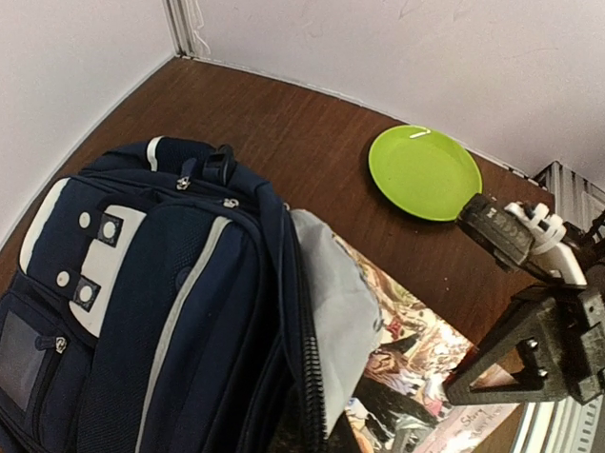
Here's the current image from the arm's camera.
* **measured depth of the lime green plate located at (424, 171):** 38.2 cm
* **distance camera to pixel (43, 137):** 37.5 cm
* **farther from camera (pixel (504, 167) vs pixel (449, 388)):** Pixel (504, 167)
